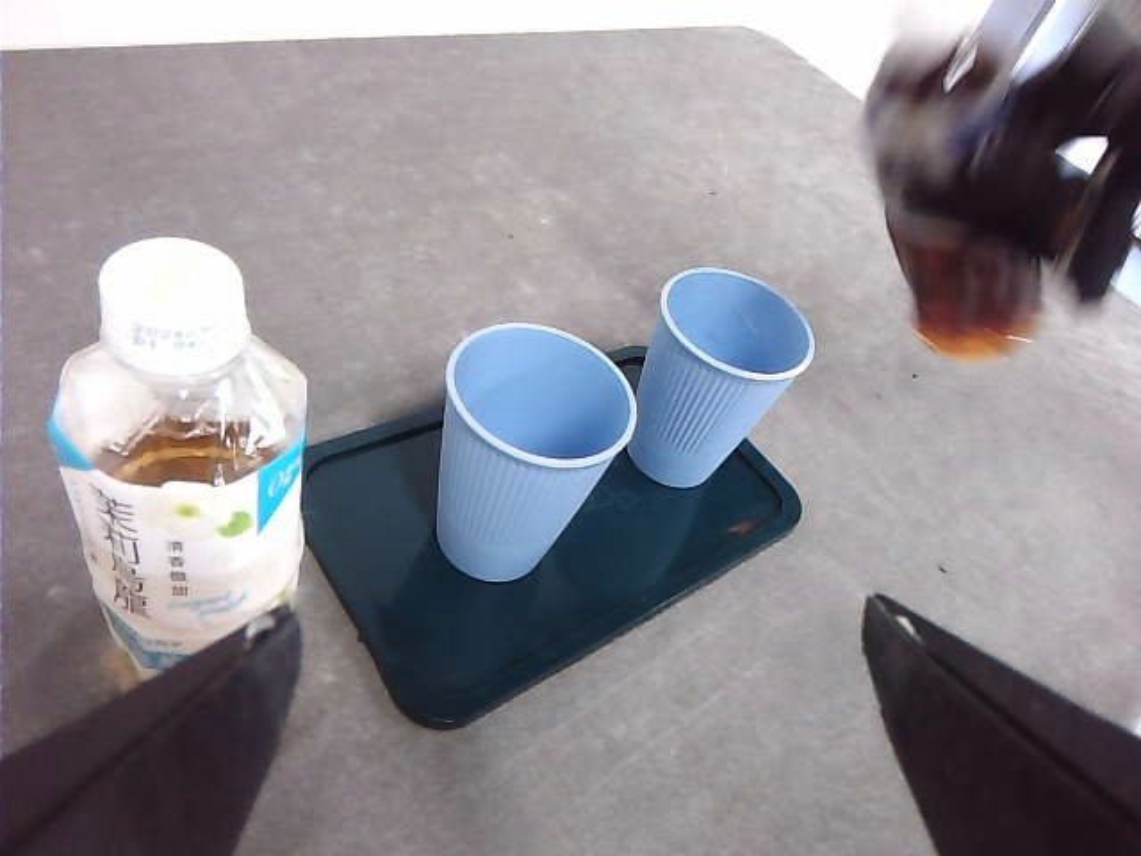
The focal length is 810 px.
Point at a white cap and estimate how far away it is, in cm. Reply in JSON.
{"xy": [172, 295], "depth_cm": 18.4}
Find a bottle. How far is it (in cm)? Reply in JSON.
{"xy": [175, 427], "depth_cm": 20.1}
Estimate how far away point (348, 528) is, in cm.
39.5
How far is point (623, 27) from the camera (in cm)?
93.5
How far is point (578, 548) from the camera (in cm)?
42.7
